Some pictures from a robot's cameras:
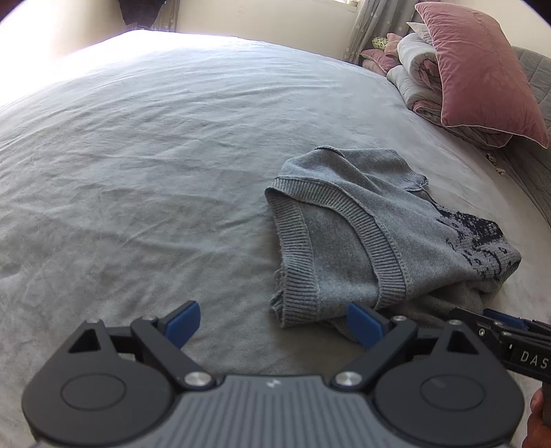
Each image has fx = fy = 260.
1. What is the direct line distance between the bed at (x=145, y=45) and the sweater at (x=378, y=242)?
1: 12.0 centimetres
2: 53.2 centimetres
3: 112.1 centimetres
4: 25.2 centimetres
3
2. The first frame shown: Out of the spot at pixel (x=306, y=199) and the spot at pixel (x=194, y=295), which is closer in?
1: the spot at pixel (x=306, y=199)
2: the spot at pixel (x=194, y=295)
2
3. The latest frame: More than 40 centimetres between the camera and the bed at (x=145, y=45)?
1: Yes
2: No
1
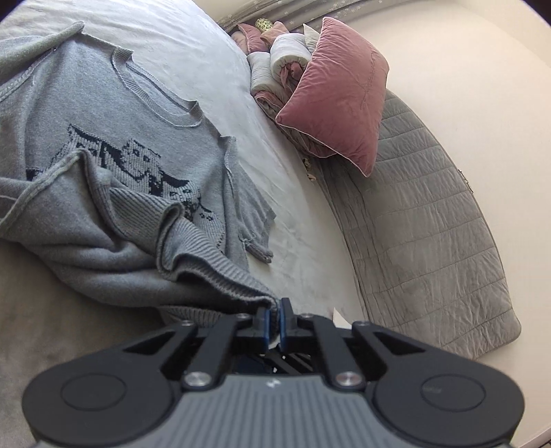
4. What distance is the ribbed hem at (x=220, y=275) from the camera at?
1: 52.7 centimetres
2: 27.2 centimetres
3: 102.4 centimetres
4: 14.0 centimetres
4
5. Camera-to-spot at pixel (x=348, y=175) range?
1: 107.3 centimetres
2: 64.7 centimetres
1
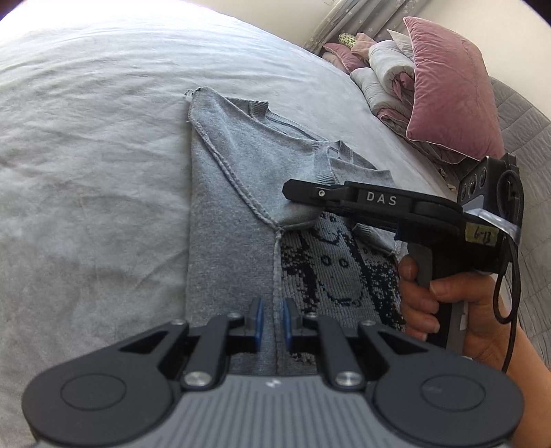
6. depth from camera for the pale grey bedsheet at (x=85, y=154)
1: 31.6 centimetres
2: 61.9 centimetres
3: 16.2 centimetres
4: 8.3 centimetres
3
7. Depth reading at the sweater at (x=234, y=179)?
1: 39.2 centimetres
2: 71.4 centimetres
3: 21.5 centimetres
3
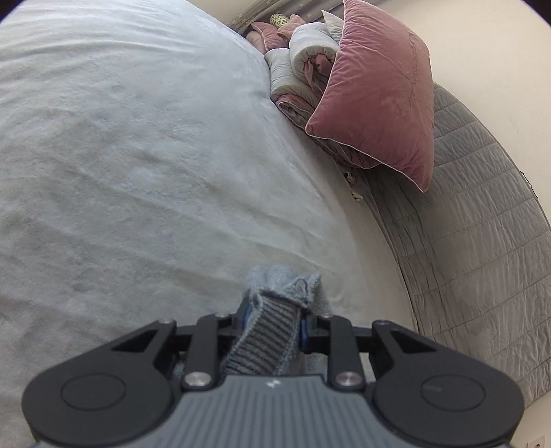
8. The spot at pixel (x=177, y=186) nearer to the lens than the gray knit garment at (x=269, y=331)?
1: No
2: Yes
1
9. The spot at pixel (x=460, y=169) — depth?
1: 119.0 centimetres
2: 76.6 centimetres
2
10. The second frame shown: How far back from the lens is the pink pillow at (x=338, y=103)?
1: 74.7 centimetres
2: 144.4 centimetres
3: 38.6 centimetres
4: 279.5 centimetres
1
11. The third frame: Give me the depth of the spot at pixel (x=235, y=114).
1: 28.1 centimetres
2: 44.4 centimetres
1
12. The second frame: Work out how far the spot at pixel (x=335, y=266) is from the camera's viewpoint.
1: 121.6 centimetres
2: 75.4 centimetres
2
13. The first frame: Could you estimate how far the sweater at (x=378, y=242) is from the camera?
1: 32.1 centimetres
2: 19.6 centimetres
2
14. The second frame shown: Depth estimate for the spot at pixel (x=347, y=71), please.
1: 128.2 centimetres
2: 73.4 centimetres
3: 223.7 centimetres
2
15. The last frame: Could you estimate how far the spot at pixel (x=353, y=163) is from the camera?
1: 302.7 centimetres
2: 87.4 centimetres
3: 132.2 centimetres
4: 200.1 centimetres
2
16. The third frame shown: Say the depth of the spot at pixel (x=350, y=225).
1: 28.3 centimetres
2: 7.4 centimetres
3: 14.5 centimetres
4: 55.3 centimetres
1
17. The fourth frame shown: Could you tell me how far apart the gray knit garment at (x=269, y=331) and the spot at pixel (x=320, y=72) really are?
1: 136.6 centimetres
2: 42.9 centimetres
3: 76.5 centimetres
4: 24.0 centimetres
3
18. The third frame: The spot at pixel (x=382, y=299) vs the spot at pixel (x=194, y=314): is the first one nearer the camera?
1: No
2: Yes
1
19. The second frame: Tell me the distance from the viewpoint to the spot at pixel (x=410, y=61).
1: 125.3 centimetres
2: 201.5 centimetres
1
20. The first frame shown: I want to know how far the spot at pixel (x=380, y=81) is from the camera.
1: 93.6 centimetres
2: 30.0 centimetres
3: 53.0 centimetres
1
